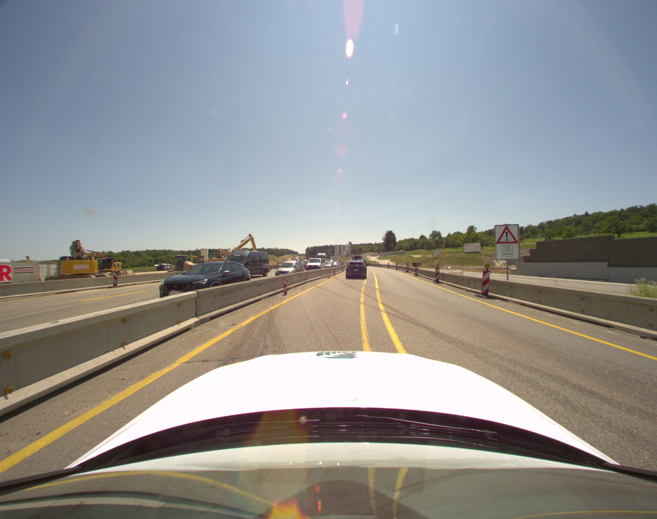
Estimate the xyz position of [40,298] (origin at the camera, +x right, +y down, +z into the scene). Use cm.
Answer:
(-1491, 204, 1252)

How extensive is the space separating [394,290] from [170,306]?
33.3 feet

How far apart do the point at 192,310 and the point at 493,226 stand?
15401 millimetres

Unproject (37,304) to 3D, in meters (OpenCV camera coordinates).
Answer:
(-12.52, 1.95, 10.42)

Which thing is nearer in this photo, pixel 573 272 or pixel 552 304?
pixel 552 304

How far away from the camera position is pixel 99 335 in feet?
11.3

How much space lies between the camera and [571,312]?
22.2 ft

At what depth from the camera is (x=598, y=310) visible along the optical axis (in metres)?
6.11

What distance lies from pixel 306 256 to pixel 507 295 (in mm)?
70010

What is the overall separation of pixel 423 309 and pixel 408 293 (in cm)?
397

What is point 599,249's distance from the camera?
28.5 meters

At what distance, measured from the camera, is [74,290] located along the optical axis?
15.5m

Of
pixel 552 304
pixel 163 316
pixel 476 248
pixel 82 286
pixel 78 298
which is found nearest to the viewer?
pixel 163 316

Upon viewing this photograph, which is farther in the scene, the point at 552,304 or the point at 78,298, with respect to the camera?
the point at 78,298

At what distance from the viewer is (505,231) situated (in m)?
14.0

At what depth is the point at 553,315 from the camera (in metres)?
6.95

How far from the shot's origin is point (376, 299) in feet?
31.2

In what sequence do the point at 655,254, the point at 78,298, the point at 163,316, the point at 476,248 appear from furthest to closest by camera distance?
the point at 476,248 > the point at 655,254 > the point at 78,298 > the point at 163,316

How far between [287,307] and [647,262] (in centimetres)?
3704

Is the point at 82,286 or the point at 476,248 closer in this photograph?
the point at 82,286

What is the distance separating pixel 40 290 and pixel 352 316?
18.5 meters

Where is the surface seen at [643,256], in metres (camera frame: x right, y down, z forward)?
(31.51, -0.17, 24.96)

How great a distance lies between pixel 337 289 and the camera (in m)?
13.0
